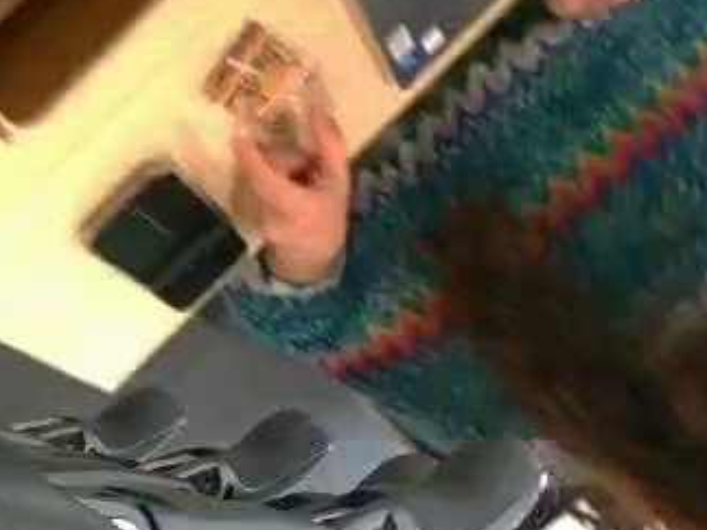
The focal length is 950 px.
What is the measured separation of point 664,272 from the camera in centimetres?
80.3

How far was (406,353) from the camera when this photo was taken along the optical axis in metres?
0.85

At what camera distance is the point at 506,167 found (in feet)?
2.72

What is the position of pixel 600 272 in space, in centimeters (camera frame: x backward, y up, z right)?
(-81.7, -0.6, 20.4)

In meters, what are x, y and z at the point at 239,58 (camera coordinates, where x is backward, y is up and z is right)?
(-0.567, 0.125, -0.070)

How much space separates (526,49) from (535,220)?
14.5cm

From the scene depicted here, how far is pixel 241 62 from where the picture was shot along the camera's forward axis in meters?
0.57

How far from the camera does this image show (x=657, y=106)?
2.639 feet

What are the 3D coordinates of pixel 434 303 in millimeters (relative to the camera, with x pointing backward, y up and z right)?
(-828, -32, 67)

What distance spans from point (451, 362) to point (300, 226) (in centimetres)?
24.4

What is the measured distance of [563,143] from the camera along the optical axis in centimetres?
81.9

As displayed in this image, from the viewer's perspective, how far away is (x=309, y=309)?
0.86 metres

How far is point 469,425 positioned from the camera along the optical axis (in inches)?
33.46

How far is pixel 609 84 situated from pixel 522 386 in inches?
10.32

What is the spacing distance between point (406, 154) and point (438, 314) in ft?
0.47

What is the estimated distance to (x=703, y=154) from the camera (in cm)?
80.0
